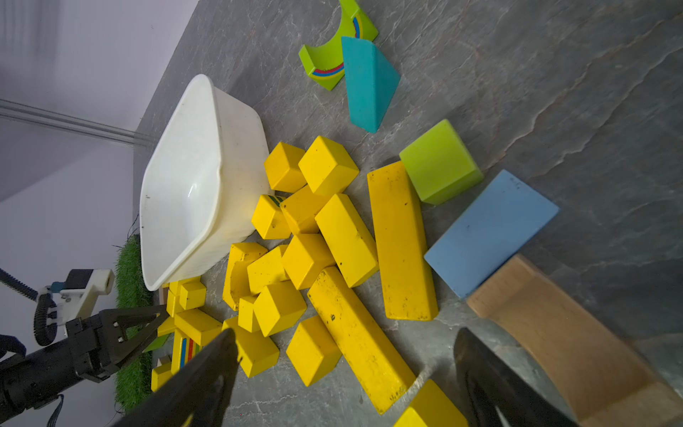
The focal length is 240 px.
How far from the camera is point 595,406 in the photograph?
0.087 meters

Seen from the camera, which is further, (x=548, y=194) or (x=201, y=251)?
(x=201, y=251)

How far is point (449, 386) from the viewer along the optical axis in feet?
0.462

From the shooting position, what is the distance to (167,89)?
1.752ft

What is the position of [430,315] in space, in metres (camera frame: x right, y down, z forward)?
(0.050, 0.057, 0.136)

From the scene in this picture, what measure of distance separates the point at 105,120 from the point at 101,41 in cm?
26.2

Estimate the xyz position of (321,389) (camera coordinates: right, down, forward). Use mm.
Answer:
(-18, 142, 201)

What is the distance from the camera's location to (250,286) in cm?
24.8

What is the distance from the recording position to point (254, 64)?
1.005 feet

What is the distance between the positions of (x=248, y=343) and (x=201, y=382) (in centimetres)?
17.5

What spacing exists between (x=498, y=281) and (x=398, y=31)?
0.563ft

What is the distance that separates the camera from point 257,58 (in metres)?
0.301

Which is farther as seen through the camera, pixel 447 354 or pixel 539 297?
pixel 447 354

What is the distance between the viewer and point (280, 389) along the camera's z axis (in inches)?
9.14

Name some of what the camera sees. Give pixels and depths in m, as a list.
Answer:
- blue slab [491,233]: 0.120 m
- long yellow bar [361,333]: 0.163 m
- tan arch [562,333]: 0.104 m

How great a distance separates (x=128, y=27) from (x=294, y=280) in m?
0.625

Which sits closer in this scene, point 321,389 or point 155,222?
point 321,389

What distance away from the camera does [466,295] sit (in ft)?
0.411
